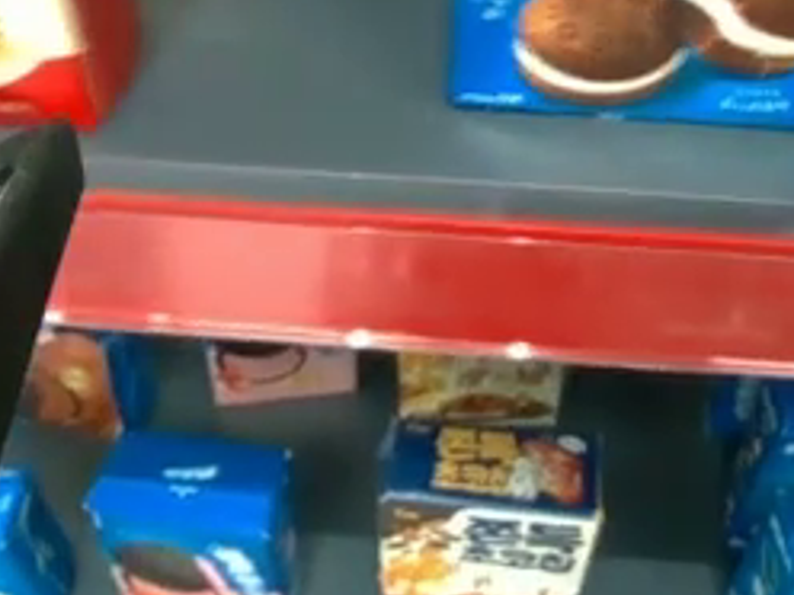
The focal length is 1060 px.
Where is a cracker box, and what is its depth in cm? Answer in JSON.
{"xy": [491, 491], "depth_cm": 50.5}
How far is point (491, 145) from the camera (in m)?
0.300
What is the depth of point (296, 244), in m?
0.290
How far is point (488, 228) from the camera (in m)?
0.284
